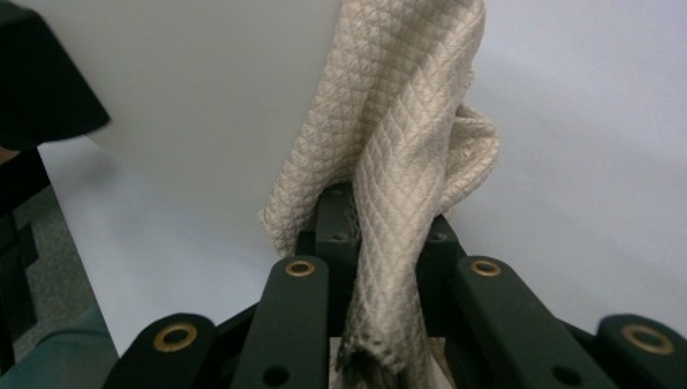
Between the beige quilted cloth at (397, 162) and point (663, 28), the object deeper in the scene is point (663, 28).
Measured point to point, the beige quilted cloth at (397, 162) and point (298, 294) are 3.7 cm apart.
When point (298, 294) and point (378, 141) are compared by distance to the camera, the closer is point (298, 294).
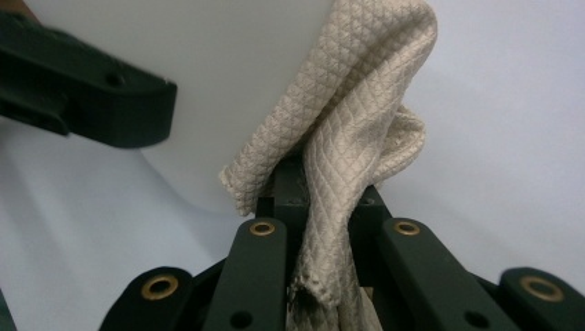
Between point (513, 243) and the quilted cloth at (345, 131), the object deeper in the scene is point (513, 243).
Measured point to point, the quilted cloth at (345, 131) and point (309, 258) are 3.5 cm apart.
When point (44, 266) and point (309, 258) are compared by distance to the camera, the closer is point (309, 258).
